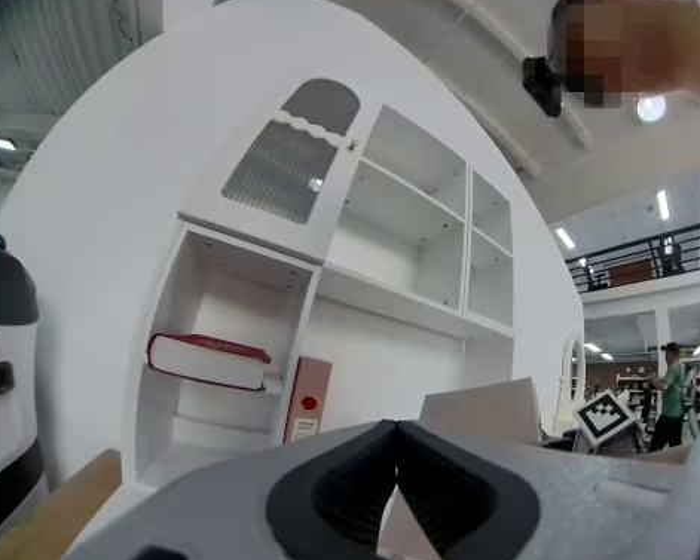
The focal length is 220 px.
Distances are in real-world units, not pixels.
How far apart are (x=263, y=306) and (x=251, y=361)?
0.34 meters

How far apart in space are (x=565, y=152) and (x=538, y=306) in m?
4.96

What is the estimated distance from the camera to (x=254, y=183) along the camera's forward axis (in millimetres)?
449

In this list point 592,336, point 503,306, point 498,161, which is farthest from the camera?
point 592,336

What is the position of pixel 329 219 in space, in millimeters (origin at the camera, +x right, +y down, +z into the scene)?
(-46, -130, 484)

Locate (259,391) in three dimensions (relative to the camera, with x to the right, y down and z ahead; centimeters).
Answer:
(-14.0, 16.0, 30.6)

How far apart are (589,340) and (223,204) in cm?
646.7

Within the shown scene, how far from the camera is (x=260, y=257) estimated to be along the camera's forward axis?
45.4 cm

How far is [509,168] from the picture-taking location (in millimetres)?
1524

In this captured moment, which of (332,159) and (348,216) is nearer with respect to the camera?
(332,159)

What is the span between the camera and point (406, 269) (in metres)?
0.83

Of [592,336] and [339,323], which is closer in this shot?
[339,323]

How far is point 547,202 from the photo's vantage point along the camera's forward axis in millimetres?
3851

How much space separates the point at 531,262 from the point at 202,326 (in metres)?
1.84

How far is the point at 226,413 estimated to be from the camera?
0.52 meters

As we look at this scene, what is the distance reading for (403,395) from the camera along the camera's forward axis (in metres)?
0.70

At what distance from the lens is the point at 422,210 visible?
2.250ft

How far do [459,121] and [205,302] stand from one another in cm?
188.0

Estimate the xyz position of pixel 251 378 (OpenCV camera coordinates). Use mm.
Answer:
(-148, 138, 305)

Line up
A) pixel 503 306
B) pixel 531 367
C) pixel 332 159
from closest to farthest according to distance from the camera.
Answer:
pixel 332 159, pixel 503 306, pixel 531 367

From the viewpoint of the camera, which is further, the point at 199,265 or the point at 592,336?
the point at 592,336

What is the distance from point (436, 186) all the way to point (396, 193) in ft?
1.32

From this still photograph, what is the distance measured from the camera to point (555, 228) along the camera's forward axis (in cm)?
373.4
